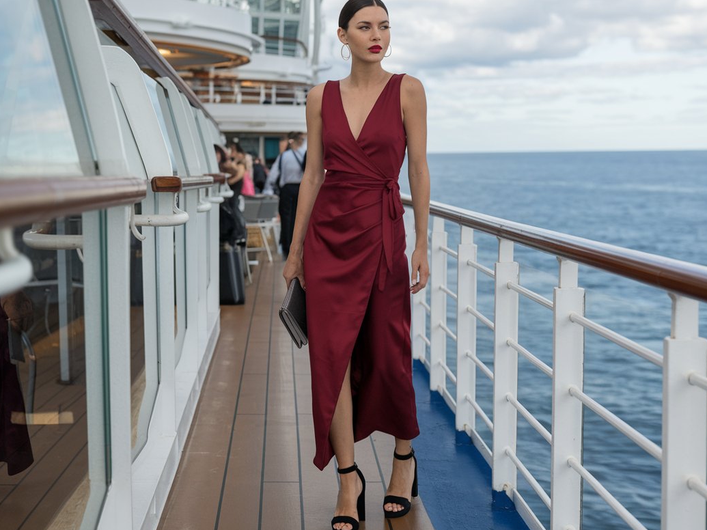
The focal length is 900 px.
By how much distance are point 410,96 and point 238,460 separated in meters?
1.50

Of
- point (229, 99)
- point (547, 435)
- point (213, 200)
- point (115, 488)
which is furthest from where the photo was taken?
point (229, 99)

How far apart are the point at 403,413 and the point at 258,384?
188 cm

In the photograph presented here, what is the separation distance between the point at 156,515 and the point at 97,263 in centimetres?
122

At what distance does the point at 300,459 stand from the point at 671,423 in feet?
6.38

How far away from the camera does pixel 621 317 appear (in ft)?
7.89

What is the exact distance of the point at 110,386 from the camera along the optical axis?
1666 millimetres

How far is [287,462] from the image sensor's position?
3233 millimetres

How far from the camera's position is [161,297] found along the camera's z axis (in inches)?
114

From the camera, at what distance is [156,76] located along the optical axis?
3.97 meters

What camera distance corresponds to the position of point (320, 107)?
256 centimetres

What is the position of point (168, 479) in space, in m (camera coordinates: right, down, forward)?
(-0.58, 0.68, 2.83)

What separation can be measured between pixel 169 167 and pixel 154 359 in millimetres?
618

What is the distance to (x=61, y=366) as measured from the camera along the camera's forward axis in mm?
1370

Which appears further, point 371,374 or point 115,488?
point 371,374

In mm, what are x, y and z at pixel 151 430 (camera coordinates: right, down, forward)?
(-644, 530, 2874)

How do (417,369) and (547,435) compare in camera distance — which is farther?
(417,369)

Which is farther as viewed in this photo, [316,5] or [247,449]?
[316,5]

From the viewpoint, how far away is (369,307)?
259 centimetres

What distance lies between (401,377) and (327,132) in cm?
76

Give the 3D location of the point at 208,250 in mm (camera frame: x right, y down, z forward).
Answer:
(-900, -87, 5554)

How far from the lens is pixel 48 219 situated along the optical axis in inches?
42.2

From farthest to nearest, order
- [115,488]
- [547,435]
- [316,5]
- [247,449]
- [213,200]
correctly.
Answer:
[316,5] → [213,200] → [247,449] → [547,435] → [115,488]
